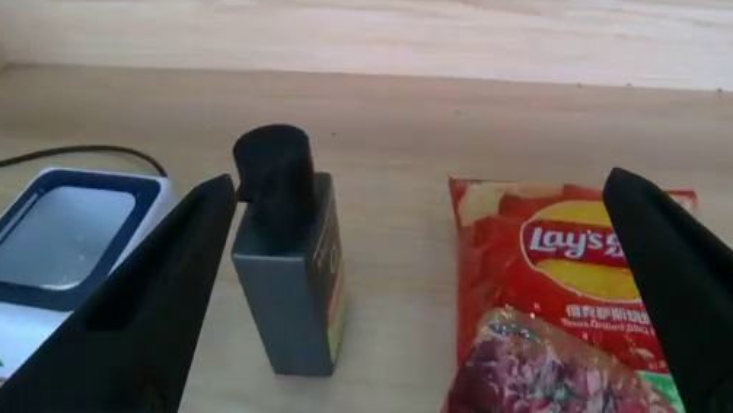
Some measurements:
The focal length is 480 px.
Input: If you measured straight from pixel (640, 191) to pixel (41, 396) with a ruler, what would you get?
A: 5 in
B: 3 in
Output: A
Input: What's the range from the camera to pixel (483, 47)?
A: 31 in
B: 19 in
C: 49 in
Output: B
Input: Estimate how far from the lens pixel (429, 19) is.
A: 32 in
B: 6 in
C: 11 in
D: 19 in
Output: D
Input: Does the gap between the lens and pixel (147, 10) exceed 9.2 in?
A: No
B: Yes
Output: B
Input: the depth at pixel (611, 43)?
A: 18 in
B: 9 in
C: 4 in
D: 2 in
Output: A
